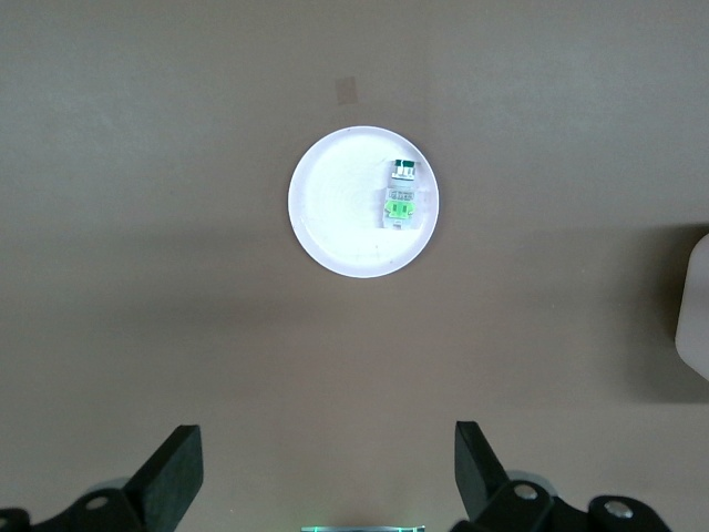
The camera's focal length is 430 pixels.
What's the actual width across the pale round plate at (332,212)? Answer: 0.187 meters
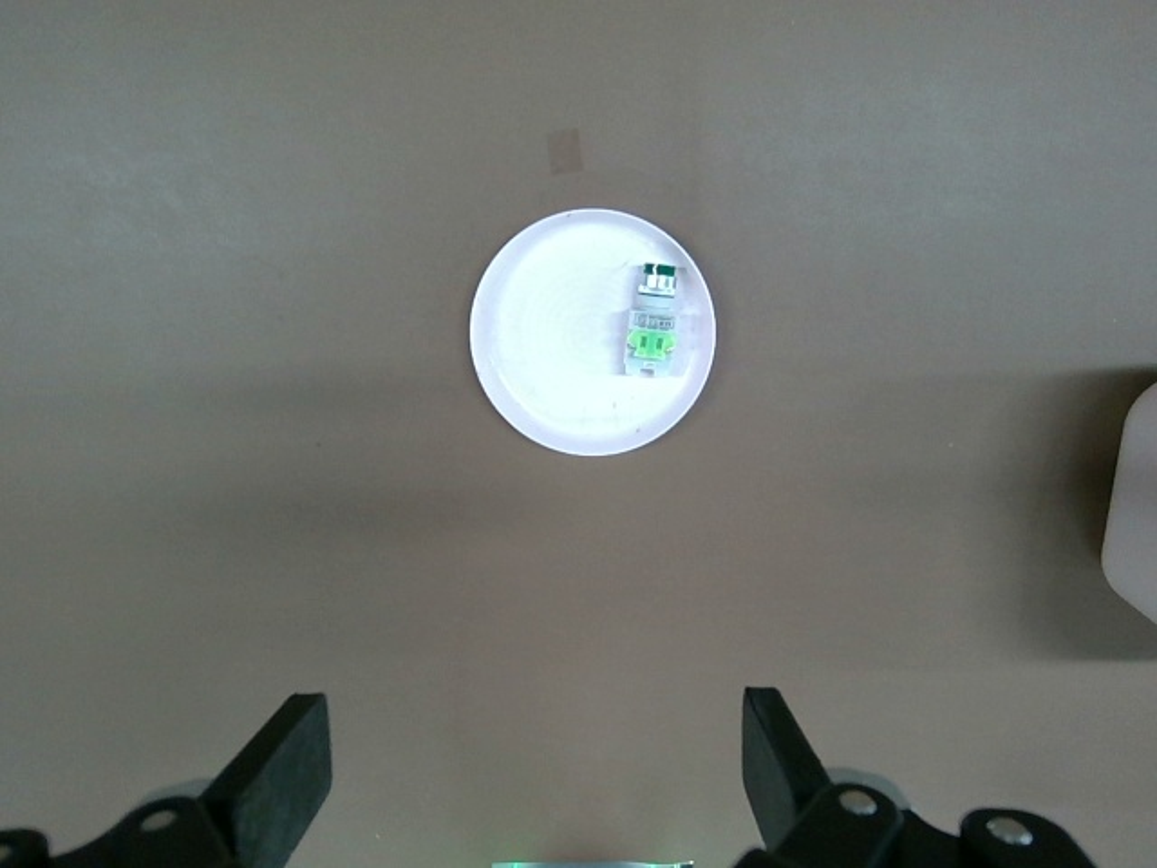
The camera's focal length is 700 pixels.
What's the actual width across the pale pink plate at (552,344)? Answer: 0.188 meters
